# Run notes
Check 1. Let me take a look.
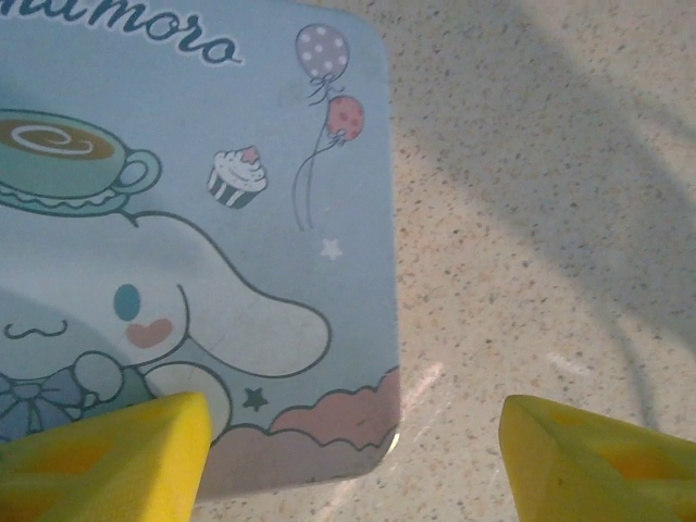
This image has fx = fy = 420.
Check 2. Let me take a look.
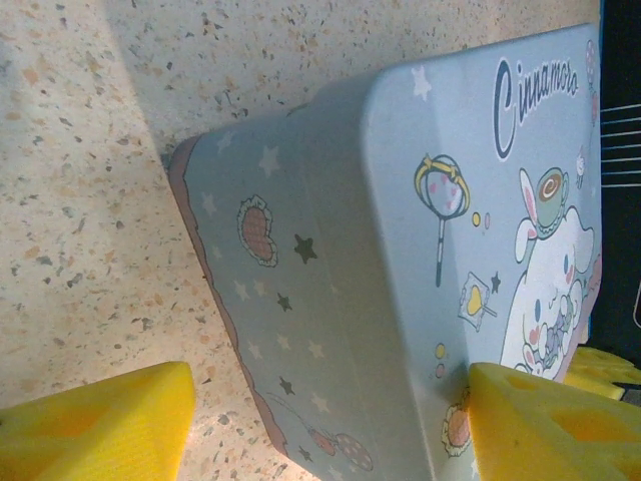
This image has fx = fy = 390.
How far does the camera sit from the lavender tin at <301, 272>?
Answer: 8.4 cm.
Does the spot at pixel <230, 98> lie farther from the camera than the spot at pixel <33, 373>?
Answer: Yes.
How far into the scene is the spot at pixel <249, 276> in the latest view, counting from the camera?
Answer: 10.1 cm.
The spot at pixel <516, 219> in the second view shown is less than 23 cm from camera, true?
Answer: Yes.
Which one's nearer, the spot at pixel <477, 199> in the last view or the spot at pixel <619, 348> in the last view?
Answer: The spot at pixel <477, 199> in the last view.
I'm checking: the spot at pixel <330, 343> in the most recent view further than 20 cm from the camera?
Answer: No.
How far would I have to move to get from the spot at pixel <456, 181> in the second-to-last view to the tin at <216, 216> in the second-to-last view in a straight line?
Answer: 14.6 cm.
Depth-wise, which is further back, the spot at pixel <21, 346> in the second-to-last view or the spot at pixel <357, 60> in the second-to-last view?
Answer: The spot at pixel <357, 60> in the second-to-last view.
